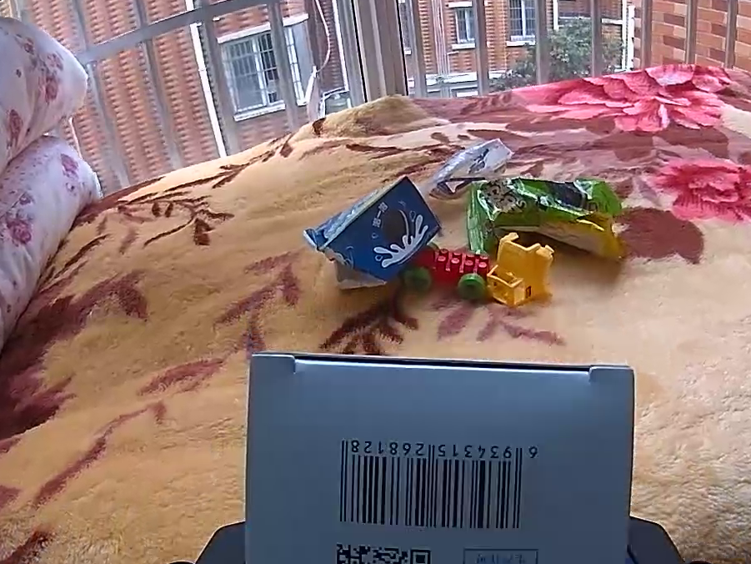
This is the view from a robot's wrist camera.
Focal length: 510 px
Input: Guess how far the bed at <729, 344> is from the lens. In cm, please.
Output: It's about 27.5 cm away.
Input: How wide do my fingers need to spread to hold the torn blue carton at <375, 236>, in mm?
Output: My estimate is 57 mm.
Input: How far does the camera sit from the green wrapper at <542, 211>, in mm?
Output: Close to 378 mm.
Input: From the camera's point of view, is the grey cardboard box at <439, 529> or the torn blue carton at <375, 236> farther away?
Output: The torn blue carton is deeper.
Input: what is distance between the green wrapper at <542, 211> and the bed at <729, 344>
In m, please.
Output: Just about 0.175 m.
